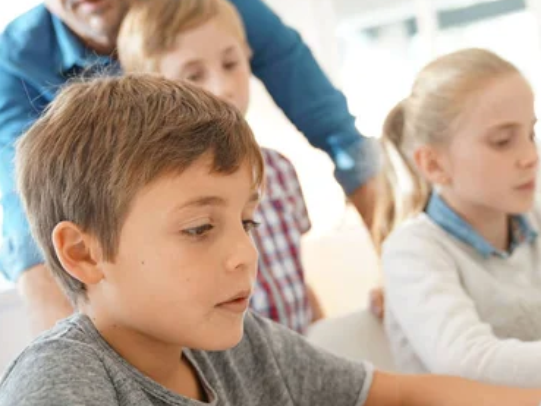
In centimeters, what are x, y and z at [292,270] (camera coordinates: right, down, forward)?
(4, 12, 151)

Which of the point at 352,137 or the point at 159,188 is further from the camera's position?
the point at 352,137

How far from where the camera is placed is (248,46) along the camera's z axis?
1.74 metres

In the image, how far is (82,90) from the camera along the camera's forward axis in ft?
2.65

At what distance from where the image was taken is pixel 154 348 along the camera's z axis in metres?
0.80

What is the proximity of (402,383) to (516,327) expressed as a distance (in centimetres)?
36

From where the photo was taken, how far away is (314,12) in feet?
18.5

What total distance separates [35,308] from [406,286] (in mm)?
585

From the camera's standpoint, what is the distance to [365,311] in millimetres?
1357

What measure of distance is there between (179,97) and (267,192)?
77 centimetres

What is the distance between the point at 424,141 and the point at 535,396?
2.01 feet

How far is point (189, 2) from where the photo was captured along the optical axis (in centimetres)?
146

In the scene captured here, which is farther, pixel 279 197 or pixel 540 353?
pixel 279 197

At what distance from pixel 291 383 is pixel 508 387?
0.82 ft

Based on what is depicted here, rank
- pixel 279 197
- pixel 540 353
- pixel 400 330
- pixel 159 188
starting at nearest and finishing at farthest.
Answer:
1. pixel 159 188
2. pixel 540 353
3. pixel 400 330
4. pixel 279 197

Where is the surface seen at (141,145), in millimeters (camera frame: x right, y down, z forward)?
(-114, -50, 749)

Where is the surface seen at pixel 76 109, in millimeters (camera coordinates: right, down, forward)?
(-177, -86, 783)

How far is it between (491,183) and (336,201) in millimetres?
3737

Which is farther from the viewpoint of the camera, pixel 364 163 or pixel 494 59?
pixel 364 163

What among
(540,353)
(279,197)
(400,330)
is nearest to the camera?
(540,353)

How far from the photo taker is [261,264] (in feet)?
4.78

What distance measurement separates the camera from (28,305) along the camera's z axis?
1.36m

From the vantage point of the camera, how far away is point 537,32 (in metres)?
5.21
